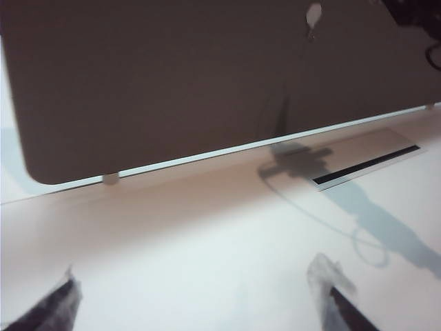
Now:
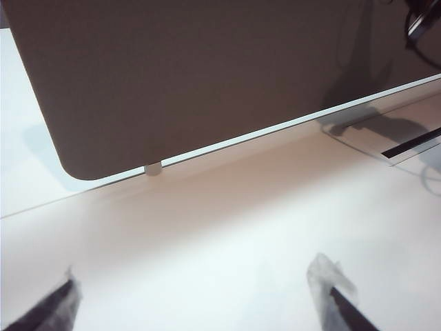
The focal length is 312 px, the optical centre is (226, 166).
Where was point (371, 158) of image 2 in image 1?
[304, 184]
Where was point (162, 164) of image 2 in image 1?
[120, 175]
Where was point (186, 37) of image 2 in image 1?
[152, 68]
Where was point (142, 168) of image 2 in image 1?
[100, 177]
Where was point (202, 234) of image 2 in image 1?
[152, 238]
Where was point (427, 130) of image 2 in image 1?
[352, 164]
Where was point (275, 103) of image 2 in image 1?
[226, 130]
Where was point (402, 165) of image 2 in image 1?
[328, 190]
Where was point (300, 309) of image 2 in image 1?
[230, 302]
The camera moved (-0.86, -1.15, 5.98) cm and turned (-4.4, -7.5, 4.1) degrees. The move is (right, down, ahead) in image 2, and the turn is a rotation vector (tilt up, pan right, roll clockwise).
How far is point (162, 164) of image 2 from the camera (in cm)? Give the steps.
In image 1: (120, 175)
Lens distortion: small
Without the rotation = (120, 175) rotated by (4.4, 7.5, -4.1) degrees = (164, 157)
Disparity in y = 157 - 164 = -7 px, too small to triangulate
Depth ≈ 43.6 cm
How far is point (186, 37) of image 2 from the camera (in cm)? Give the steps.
In image 1: (152, 68)
Lens distortion: small
Without the rotation = (152, 68) rotated by (4.4, 7.5, -4.1) degrees = (185, 48)
Disparity in y = 48 - 37 = 11 px
Pixels from centre = 48 - 166 = -118 px
Depth = (focal length * move down - pixels from centre * move ahead) / disparity = (312 * (-1.15) - (-118) * 5.98) / 11 = (-358.8 - (-705.64)) / 11 = 346.84 / 11 = 31.5 cm
